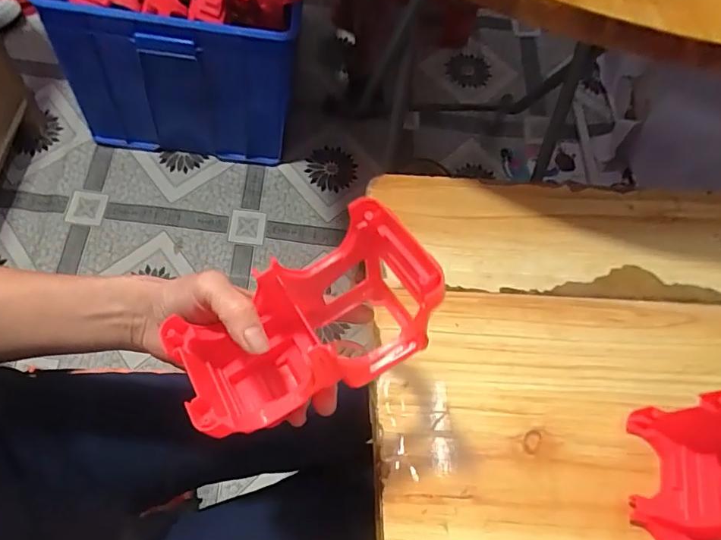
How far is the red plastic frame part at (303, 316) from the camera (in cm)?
29.5
